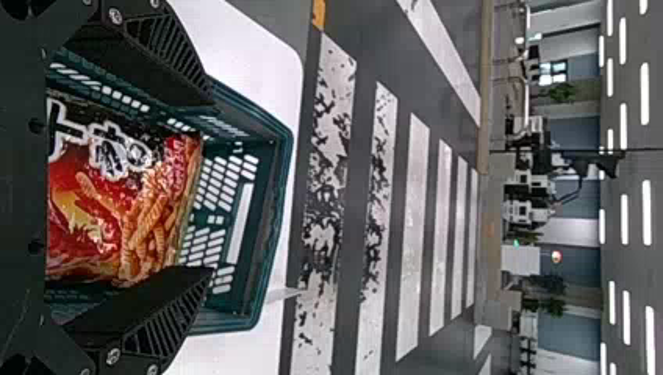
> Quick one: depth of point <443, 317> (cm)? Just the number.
418.5
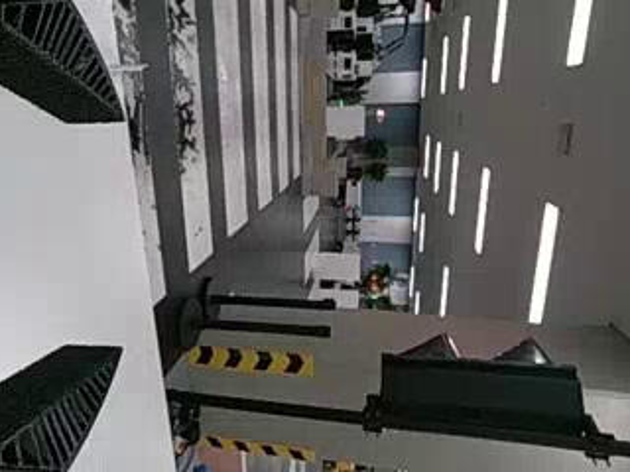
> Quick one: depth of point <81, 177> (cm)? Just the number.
52.1
